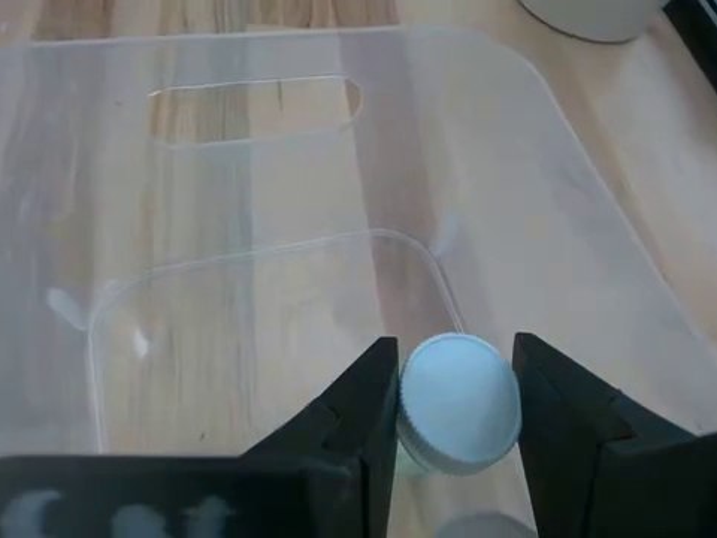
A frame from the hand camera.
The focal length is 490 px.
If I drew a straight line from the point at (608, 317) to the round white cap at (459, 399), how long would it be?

Going straight from the point at (608, 317) to the round white cap at (459, 399) covers 5.1 inches.

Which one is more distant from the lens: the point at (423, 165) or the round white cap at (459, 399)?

Depth comparison of the point at (423, 165) and the round white cap at (459, 399): the farther is the point at (423, 165).

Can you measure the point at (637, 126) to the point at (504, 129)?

From the point at (637, 126) to the point at (504, 129) it is 3.2 inches.

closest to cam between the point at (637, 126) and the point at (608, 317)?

Depth-wise, of the point at (637, 126) and the point at (608, 317), the nearer is the point at (608, 317).

